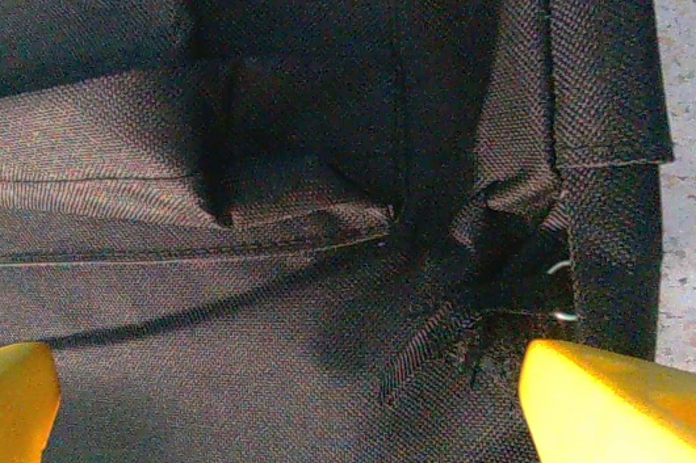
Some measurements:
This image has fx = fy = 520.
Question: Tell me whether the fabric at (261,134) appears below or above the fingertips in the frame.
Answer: Above.

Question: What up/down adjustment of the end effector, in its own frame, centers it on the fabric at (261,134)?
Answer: 26 mm up.

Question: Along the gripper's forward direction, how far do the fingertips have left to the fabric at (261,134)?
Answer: Approximately 51 mm.

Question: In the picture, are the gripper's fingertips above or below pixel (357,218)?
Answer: Below.

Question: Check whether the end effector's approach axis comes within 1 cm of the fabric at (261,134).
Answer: No.

